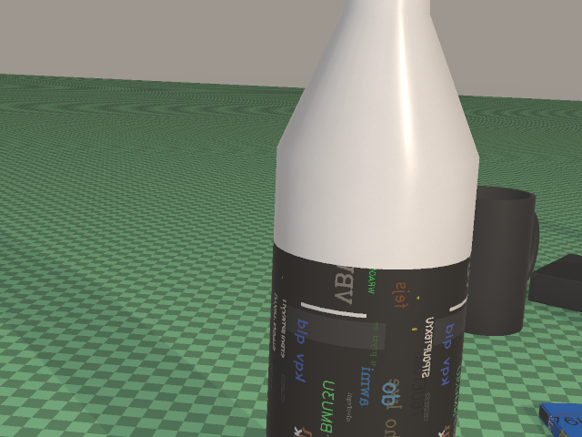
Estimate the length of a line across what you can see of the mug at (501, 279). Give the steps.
Actual span: about 12.8 cm
Opposite edges: (497, 335), (510, 188)
Span in the image = sqrt((510 - 497)^2 + (335 - 188)^2) = 148 px
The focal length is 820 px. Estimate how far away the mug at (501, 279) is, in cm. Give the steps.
Depth = focal length * actual span / span in the image = 820 * 12.8 / 148 = 70.9 cm
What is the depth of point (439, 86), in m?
0.286
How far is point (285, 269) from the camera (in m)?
0.300
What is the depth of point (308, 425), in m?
0.300
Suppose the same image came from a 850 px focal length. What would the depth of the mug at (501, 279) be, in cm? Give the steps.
Depth = focal length * actual span / span in the image = 850 * 12.8 / 148 = 73.5 cm
